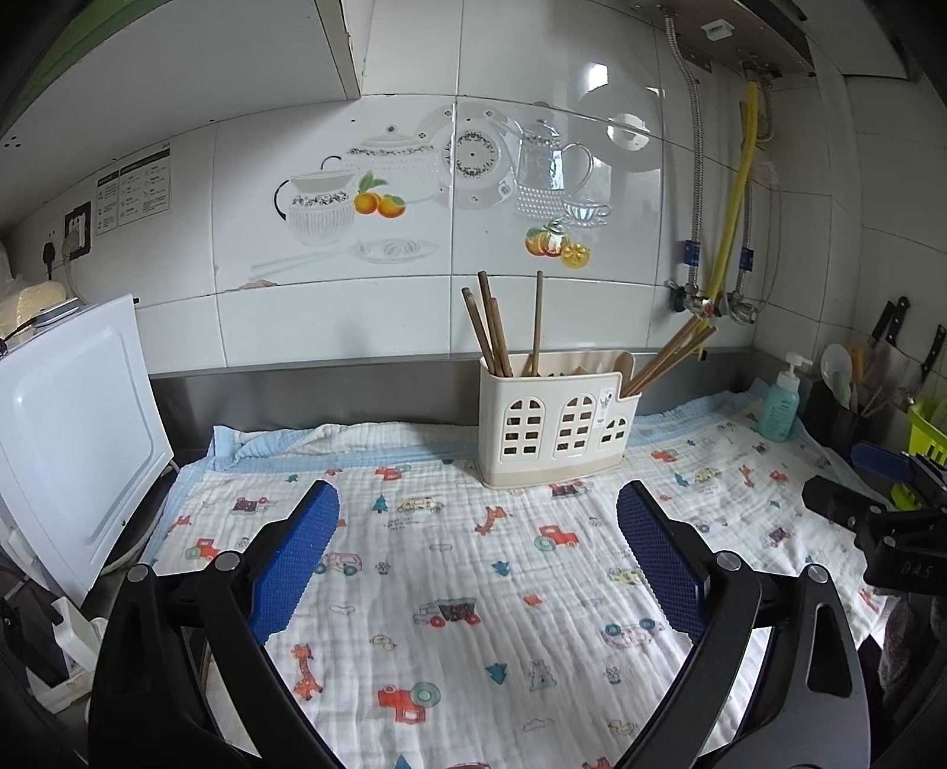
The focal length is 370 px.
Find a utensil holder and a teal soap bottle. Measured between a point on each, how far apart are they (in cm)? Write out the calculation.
Utensil holder: at (547, 428), depth ≈ 38.8 cm
Teal soap bottle: at (780, 407), depth ≈ 47.5 cm
Gap across the image ≈ 45.6 cm
Depth gap = 47.5 - 38.8 = 8.7 cm
Distance = √(gap across the image² + depth gap²) = √(45.6² + 8.7²) = 46.4 cm
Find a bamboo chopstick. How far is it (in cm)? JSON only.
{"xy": [474, 319], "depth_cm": 31.5}
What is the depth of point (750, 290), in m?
0.577
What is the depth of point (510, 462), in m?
0.402
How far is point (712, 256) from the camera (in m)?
0.530
